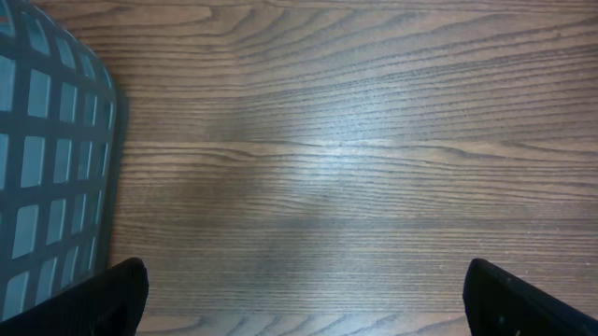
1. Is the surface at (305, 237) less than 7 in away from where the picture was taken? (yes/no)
No
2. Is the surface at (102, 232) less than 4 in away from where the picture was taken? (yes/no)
No
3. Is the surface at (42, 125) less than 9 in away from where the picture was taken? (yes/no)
Yes
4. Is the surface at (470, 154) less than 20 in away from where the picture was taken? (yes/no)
Yes
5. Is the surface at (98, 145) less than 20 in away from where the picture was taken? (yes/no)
Yes
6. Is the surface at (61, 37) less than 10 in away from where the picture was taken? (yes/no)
Yes
